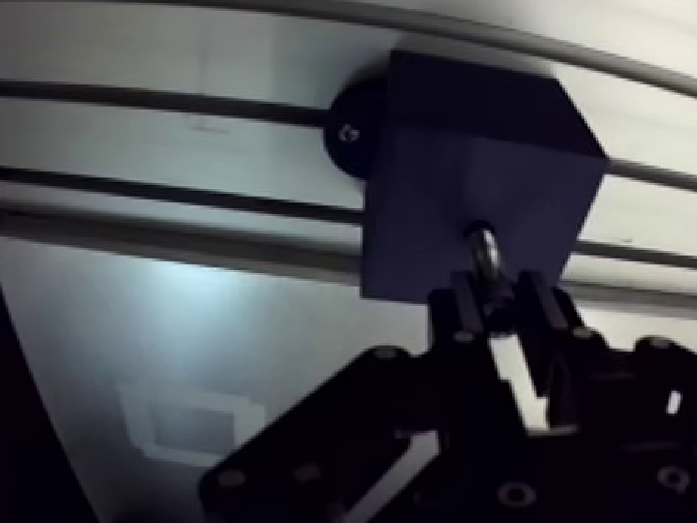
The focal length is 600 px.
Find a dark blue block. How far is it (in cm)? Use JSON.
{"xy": [466, 157], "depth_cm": 19.0}
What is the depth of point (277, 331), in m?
0.319
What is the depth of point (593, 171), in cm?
19.3
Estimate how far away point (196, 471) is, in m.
0.412
